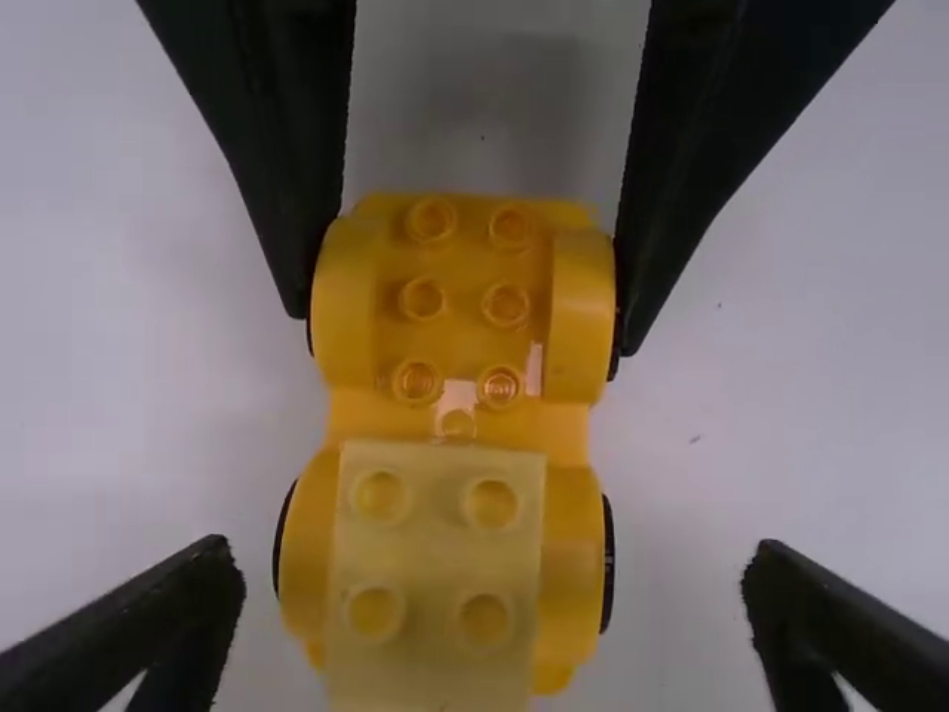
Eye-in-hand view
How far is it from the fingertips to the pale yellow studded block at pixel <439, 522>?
Around 13 mm, I'd say.

